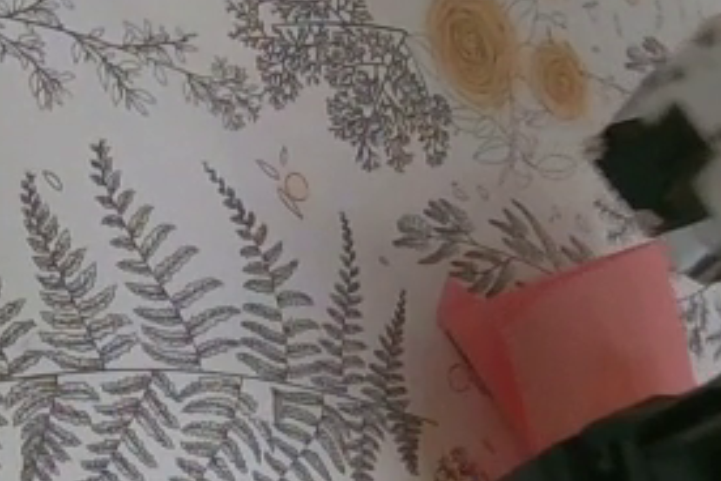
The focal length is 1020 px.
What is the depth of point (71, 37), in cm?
22.9
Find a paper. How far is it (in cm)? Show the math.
Location: (581, 341)
Opposite edges: (474, 377), (675, 289)
Size in the image = sqrt((675 - 474)^2 + (377 - 289)^2) = 219 px
Actual size: about 6.3 cm
Depth = focal length * actual size / size in the image = 1020 * 6.3 / 219 = 29.3 cm
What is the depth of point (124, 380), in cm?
22.4
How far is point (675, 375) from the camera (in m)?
0.29
